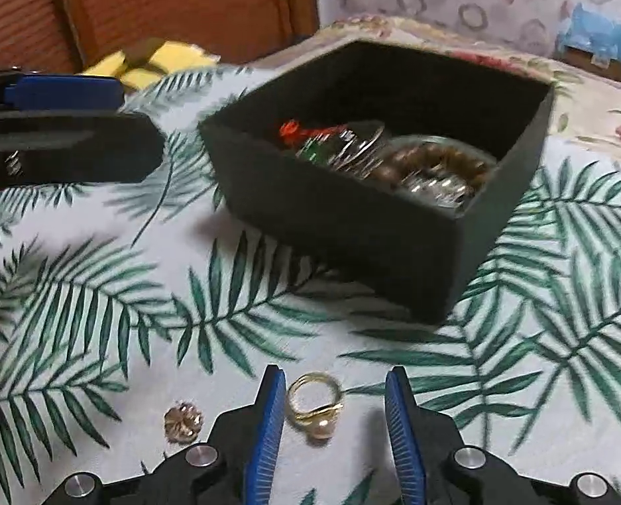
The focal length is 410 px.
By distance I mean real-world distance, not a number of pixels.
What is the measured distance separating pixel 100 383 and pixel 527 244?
0.204 metres

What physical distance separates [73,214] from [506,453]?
284 mm

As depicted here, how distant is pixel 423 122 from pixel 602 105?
96.9 cm

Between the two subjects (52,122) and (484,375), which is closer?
(52,122)

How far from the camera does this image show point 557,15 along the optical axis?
1.382m

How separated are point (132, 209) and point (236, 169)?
3.96 inches

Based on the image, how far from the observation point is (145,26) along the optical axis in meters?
0.831

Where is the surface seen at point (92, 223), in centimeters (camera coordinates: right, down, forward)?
(-14.0, -2.0, 23.6)

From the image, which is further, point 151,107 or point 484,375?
point 151,107

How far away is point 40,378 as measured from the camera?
0.160 meters

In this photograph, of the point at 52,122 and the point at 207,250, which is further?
the point at 207,250

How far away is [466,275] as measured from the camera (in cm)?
14.3

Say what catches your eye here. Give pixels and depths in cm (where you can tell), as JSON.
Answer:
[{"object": "gold ring", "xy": [315, 409]}, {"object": "open black box", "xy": [338, 223], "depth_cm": 15.2}]

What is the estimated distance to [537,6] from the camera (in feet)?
4.639

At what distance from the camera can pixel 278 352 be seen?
15.5cm

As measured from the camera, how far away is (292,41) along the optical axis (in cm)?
127.0

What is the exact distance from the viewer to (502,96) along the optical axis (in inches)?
7.42

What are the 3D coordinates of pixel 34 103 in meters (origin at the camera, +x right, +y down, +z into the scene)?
(-0.123, -0.068, 0.142)
